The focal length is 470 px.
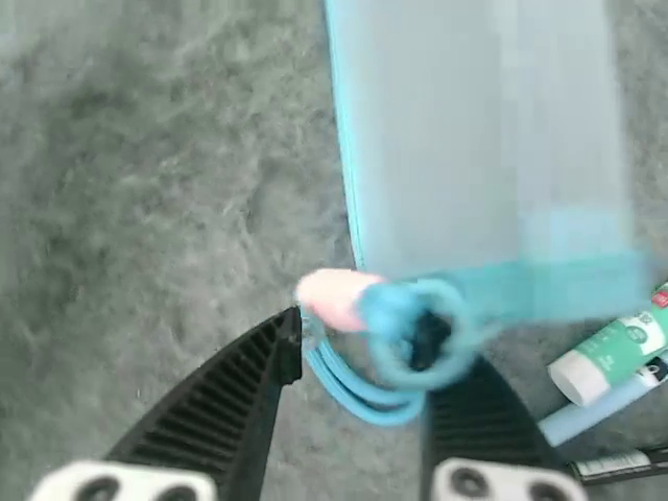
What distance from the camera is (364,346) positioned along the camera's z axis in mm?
193

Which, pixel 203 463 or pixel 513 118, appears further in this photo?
pixel 513 118

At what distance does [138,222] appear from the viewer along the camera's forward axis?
19.1cm

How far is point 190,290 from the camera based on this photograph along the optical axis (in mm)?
191

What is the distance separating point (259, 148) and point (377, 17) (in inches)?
3.02

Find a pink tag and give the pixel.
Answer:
(329, 290)

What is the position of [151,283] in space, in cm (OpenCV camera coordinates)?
(-7.7, 1.3, 19.0)

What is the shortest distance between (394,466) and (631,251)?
0.446 ft

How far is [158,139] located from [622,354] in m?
0.204

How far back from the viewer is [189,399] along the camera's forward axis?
9.2cm

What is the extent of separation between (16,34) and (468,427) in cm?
22.4

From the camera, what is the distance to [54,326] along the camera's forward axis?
0.186m

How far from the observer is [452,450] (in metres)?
0.082

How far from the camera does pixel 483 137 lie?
204 mm

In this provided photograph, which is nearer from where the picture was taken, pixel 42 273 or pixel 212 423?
pixel 212 423

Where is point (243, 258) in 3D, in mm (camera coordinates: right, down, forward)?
(-41, 3, 193)

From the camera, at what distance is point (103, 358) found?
0.613ft
